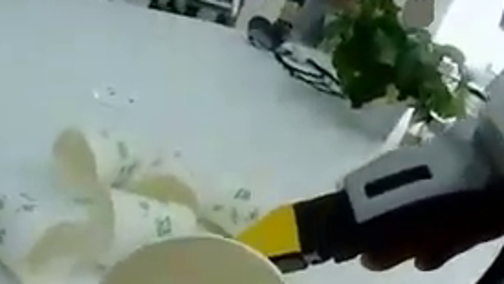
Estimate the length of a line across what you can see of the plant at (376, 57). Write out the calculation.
Actual size: about 30.6 cm
Endpoints: (332, 57), (459, 57)
Apparent size = 459 - 332 = 127 px
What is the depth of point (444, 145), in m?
0.152
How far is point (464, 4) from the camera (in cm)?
556.3
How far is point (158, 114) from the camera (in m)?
0.591
